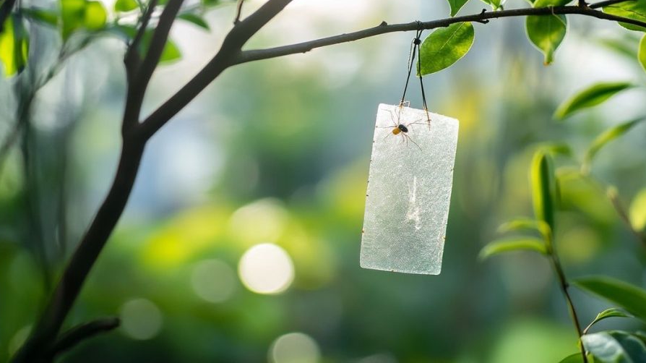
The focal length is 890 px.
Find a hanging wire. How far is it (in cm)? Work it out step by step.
Pixel: (419, 69)
Edges: (417, 22), (428, 124)
Size in the image = sqrt((428 - 417)^2 + (124 - 22)^2) = 103 px
Physical size ≈ 6.4 cm
Depth = focal length * physical size / size in the image = 890 * 6.4 / 103 = 55.3 cm
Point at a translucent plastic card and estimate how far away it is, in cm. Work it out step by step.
Pixel: (408, 190)
Edges: (399, 270), (417, 110)
Size in the image = sqrt((417 - 399)^2 + (270 - 110)^2) = 161 px
Physical size ≈ 10.1 cm
Depth = focal length * physical size / size in the image = 890 * 10.1 / 161 = 55.8 cm
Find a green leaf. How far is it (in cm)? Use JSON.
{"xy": [630, 300], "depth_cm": 52.1}
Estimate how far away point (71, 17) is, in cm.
62.2
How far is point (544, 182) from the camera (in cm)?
61.7
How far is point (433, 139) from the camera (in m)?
0.56
